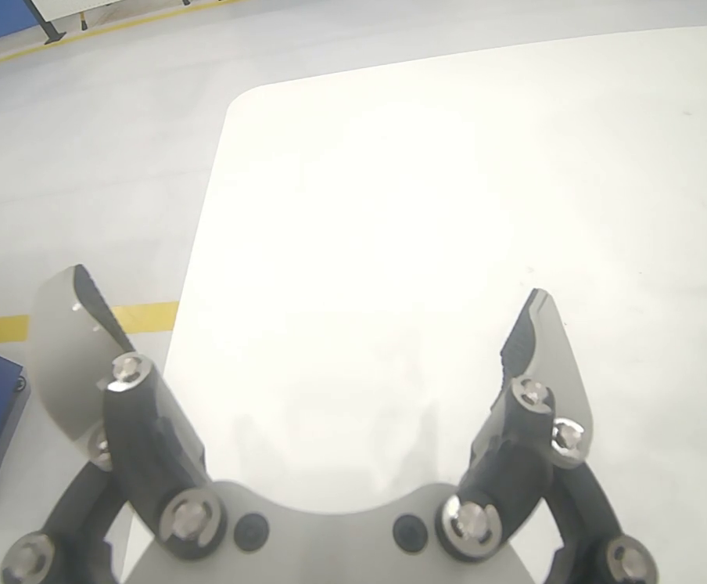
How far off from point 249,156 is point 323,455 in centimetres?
34.1

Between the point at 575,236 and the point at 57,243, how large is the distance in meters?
1.875

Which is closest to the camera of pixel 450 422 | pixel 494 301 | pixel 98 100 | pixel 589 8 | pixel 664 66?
pixel 450 422

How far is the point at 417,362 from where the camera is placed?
0.280m

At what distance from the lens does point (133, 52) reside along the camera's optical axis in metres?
2.375

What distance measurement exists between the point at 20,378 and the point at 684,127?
1568 millimetres

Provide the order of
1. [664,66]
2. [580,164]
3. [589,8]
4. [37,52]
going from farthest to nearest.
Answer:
[37,52] → [589,8] → [664,66] → [580,164]

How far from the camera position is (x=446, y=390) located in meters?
0.267

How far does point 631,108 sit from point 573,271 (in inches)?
9.53

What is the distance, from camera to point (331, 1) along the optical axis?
2290mm

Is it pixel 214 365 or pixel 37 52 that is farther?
pixel 37 52

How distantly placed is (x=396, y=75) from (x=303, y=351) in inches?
15.71

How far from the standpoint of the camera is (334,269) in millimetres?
332

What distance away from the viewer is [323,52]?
1.967m

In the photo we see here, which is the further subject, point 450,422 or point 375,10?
point 375,10

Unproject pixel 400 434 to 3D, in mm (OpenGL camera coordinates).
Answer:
(31, -95, -255)

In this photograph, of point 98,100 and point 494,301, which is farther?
point 98,100

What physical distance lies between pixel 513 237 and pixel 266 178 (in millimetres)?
261

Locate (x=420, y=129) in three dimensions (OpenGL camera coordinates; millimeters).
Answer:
(76, 184, -419)

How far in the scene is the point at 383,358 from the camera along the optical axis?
28.4 centimetres

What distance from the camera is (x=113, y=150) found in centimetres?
178.1

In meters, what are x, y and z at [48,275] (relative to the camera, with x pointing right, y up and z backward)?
(-1.227, 0.061, -1.408)

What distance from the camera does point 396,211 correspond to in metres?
0.358
